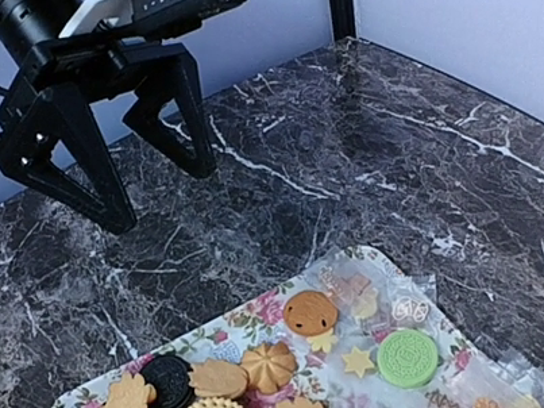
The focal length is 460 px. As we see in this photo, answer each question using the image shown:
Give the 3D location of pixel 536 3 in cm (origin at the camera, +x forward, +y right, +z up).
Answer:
(45.3, 31.7, 23.4)

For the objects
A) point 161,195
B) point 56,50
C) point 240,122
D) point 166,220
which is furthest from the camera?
point 240,122

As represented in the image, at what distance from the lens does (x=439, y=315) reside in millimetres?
323

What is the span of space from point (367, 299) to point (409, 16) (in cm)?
48.1

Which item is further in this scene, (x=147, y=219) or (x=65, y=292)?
(x=147, y=219)

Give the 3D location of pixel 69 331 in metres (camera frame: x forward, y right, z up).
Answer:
(0.371, -0.178, -0.113)

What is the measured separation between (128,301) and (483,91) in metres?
0.533

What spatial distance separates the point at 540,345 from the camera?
0.304 meters

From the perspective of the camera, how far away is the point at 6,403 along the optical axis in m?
0.319

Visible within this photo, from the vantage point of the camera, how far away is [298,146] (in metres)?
0.524

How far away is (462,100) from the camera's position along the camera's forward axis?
21.74 inches

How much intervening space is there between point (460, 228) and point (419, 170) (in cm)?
8.9

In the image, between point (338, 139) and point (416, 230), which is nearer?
point (416, 230)

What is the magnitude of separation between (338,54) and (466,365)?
53.0cm

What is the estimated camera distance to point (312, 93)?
1.988 ft

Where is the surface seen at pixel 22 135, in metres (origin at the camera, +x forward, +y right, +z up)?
(0.201, -0.121, 0.035)

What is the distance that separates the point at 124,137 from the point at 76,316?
0.291 metres

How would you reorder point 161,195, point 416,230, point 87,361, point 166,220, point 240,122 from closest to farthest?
point 87,361, point 416,230, point 166,220, point 161,195, point 240,122

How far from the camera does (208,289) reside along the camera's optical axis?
1.279 ft

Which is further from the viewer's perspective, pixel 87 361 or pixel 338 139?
pixel 338 139

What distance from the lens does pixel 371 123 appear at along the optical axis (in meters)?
0.537

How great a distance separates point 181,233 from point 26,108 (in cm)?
26.0

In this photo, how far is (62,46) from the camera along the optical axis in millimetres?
209
